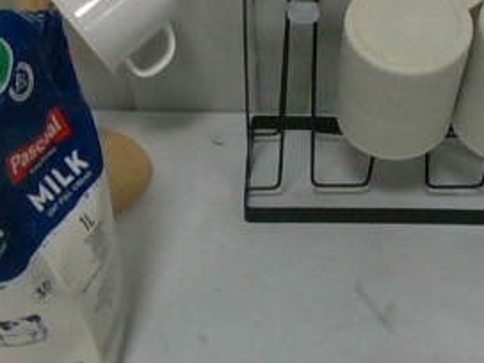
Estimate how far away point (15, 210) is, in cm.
32.6
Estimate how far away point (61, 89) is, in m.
0.343
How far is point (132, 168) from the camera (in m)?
0.556
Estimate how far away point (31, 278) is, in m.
0.324
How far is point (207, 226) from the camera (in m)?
0.517
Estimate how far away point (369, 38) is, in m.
0.410
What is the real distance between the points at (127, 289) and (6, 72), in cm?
16.8
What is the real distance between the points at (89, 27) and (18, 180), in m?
0.177
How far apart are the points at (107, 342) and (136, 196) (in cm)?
17.0
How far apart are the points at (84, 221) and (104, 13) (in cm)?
18.4
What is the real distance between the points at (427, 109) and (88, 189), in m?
0.214
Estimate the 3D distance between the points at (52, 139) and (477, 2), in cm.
26.7
